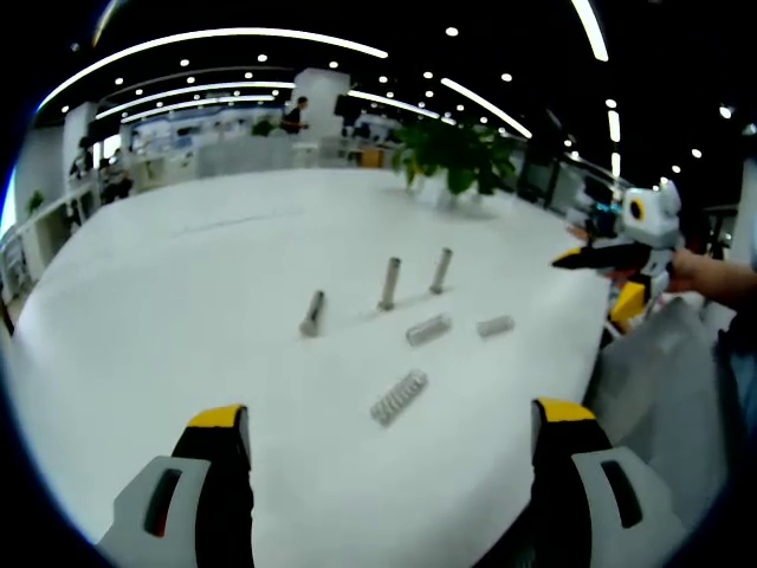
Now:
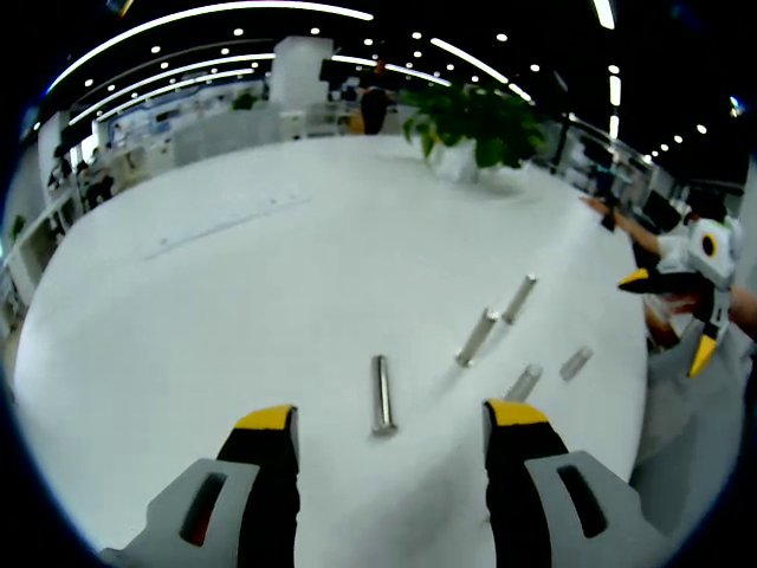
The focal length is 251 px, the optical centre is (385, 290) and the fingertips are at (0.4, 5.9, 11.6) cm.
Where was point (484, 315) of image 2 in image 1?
[394, 260]
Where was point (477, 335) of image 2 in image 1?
[389, 280]
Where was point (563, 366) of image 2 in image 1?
[479, 325]
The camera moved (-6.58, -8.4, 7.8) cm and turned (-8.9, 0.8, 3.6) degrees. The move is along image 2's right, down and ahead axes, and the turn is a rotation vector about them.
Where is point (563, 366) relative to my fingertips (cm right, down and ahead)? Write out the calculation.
In image 1: (479, 325)
Lens distortion: too large to triangulate
Depth ≈ 19.1 cm
Right of the camera ≈ 17.3 cm
Down from the camera ≈ 7.4 cm
From the fingertips = (right, down, depth) - fingertips = (17.3, 7.4, 19.1) - (0.4, 5.9, 11.6) = (16.9, 1.5, 7.5) cm
Is that point where the fingertips would close? no
